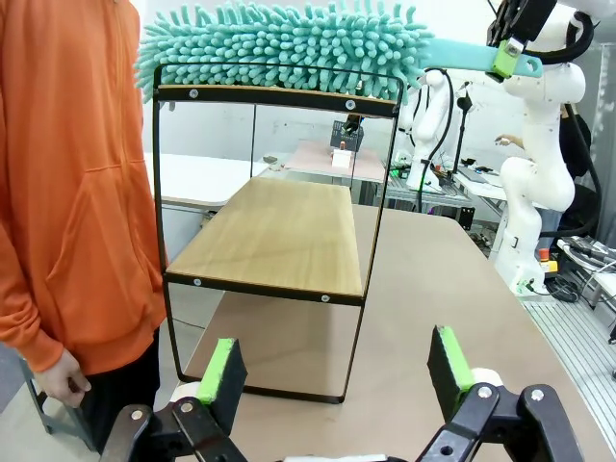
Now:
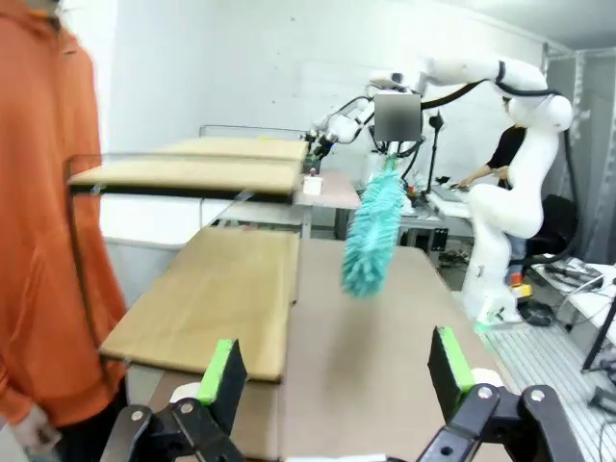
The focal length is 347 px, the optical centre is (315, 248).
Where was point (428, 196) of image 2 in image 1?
[455, 176]
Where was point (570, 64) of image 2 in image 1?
[595, 55]
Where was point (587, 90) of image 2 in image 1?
[610, 84]
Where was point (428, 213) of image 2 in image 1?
[455, 192]
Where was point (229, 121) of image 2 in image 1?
hidden
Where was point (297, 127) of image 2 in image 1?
hidden
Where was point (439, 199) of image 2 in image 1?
[465, 179]
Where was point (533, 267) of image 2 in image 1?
[559, 245]
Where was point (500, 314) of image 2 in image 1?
[530, 285]
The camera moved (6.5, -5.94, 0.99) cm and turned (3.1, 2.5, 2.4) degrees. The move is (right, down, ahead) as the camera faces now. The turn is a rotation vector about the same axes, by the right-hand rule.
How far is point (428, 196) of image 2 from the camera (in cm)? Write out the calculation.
Match in image 1: (455, 176)
Lens distortion: too large to triangulate
Estimated depth ≈ 231.1 cm
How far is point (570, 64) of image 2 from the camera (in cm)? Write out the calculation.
Match in image 1: (595, 55)
Lens distortion: too large to triangulate
Estimated depth ≈ 251.0 cm
